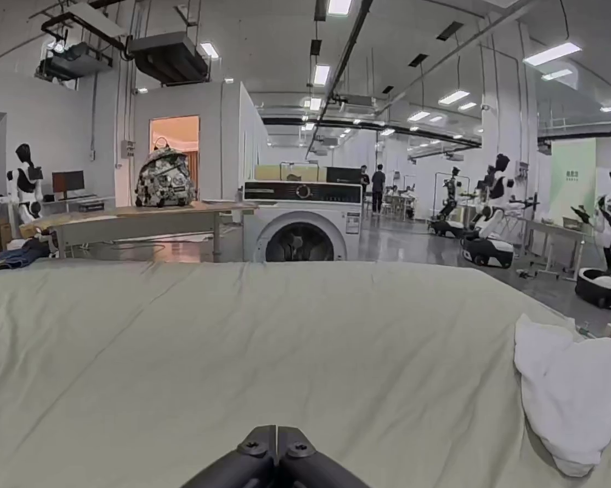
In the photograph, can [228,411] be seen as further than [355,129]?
No

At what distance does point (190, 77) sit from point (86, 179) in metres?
2.946

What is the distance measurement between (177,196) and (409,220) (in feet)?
22.897

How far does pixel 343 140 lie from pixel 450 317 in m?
7.841

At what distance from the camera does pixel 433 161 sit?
734.3 centimetres

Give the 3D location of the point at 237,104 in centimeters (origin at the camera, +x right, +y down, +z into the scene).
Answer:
(-135.6, -297.3, 608.9)

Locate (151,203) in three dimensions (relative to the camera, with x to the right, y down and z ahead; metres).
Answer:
(-0.703, -0.206, 1.320)

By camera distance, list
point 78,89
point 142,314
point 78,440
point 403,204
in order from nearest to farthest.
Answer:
point 78,440
point 142,314
point 78,89
point 403,204

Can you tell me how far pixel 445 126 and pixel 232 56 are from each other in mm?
5702

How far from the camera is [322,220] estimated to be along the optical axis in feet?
5.061

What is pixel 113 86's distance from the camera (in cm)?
506.3

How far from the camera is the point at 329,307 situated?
0.640 metres

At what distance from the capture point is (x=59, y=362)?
0.354 metres

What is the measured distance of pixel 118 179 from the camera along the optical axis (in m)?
5.468

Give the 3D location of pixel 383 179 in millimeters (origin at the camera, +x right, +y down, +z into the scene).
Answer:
(1919, -1625, 7549)

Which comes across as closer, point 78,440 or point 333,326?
point 78,440

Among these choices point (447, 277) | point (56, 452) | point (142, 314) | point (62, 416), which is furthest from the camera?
point (447, 277)

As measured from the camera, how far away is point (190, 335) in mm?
487

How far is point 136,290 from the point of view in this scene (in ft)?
2.227

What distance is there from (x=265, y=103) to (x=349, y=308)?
8.371m

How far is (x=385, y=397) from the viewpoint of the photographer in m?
0.357

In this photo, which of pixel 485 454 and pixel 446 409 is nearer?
pixel 485 454

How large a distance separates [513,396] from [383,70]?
29.894 feet
